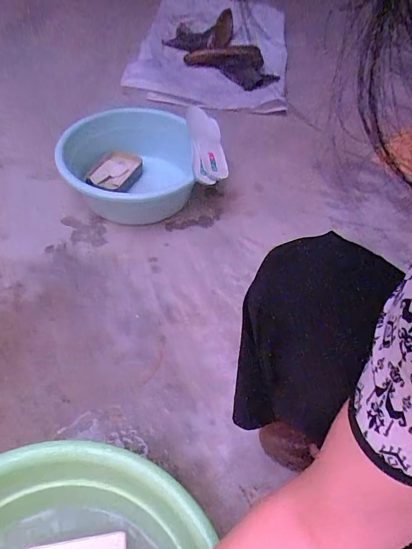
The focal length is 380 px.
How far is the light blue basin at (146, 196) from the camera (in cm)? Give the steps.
Edge pixels: (55, 164), (192, 164)
Actual size ≈ 31.2 cm
Size in pixels = 192 − 55 = 137 px
Depth = focal length × actual size / size in pixels = 380 × 31.2 / 137 = 86.5 cm
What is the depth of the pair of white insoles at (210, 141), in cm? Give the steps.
Edge pixels: (196, 106), (209, 185)
Actual size ≈ 18.5 cm
Size in pixels = √((209 − 196)² + (185 − 106)²) = 80 px
Depth = focal length × actual size / size in pixels = 380 × 18.5 / 80 = 87.9 cm
